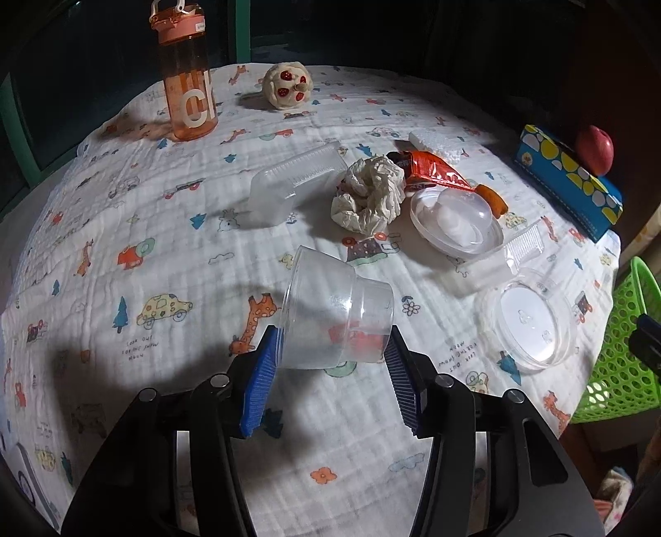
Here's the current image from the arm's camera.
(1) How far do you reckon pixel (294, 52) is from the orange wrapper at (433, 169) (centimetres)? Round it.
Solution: ~54 cm.
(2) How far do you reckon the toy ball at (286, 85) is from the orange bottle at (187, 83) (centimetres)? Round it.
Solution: ~15 cm.
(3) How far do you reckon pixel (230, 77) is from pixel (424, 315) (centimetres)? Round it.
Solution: ~57 cm.
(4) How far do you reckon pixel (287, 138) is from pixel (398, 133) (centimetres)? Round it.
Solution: ~17 cm.
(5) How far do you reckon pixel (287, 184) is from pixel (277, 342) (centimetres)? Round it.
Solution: ~12 cm.
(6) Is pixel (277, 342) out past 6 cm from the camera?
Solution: Yes.
